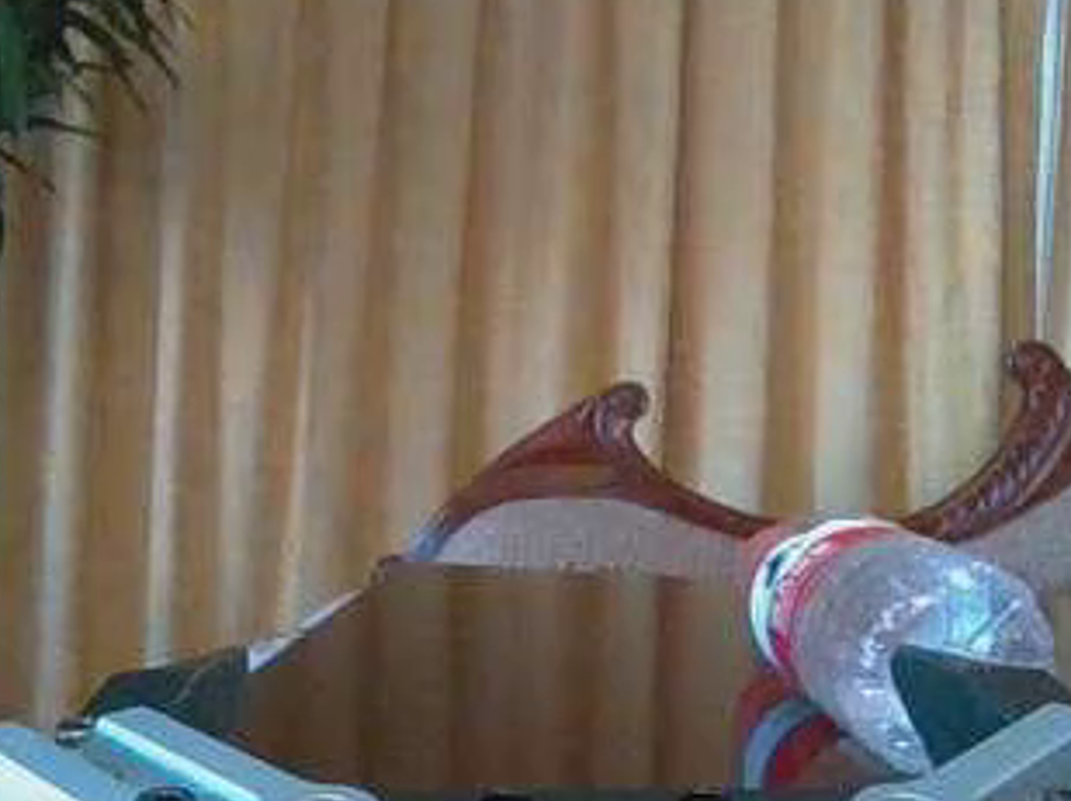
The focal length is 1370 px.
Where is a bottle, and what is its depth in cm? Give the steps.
Position in the image: (850, 591)
Edges: (816, 700), (950, 550)
Size in the image = sqrt((950 - 816)^2 + (700 - 550)^2) = 201 px
Actual size ≈ 6.4 cm
Depth = focal length * actual size / size in the image = 1370 * 6.4 / 201 = 43.6 cm
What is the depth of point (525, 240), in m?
2.43
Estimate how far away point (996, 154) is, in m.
2.34
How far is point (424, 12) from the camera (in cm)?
245.2
